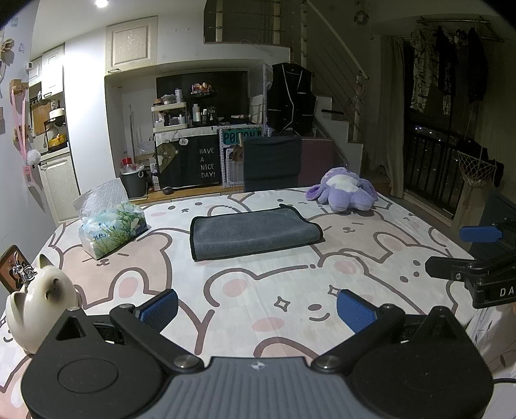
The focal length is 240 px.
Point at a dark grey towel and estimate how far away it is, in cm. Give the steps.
Location: (276, 228)
Edges: (190, 240), (311, 222)
Size in the image = √((311 - 190)² + (240 - 222)²) = 122 px
Real size ≈ 30.6 cm
Depth = focal length · real size / size in the image = 240 · 30.6 / 122 = 60.2 cm
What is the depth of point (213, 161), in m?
2.23
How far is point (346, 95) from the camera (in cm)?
213.5
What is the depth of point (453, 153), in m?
1.96
